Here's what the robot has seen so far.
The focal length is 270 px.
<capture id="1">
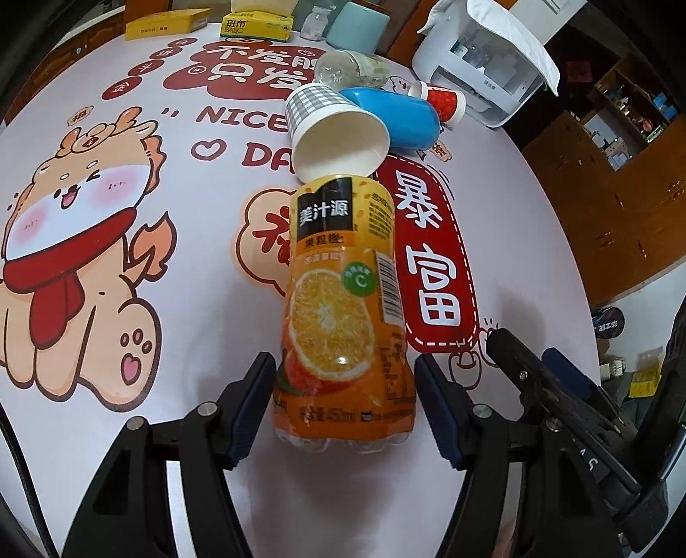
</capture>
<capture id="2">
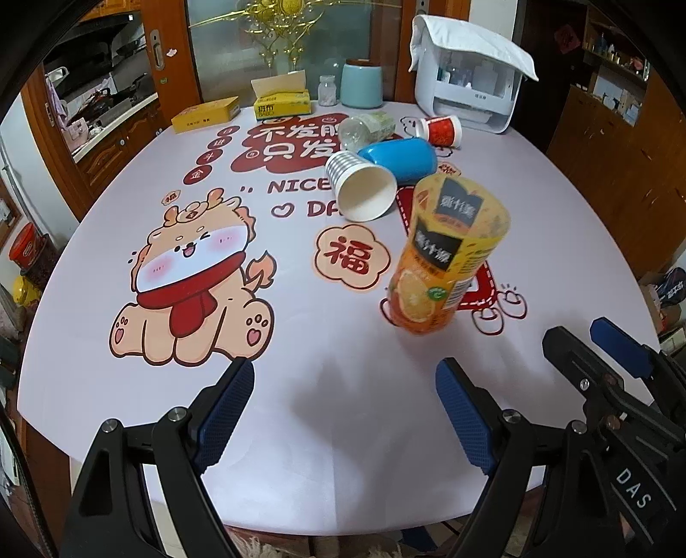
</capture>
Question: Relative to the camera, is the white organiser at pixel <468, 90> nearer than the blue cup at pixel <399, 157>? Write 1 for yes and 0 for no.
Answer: 0

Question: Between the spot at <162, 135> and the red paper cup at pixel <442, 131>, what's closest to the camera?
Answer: red paper cup at pixel <442, 131>

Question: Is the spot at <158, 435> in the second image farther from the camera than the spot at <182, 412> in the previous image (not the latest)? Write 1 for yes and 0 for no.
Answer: 0

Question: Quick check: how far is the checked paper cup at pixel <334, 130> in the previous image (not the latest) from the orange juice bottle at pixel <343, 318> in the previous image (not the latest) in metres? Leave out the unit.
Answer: 0.133

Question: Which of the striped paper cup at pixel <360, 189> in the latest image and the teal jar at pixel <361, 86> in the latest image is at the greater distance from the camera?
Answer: teal jar

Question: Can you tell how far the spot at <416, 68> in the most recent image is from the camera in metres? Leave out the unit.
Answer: 0.541

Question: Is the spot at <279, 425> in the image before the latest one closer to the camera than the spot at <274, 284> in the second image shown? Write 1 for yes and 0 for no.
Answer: 1

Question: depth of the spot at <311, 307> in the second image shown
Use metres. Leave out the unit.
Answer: 0.244

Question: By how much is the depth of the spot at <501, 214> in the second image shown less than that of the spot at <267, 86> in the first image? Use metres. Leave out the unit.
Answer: 0.102

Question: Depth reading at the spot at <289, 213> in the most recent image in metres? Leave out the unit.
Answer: 0.321

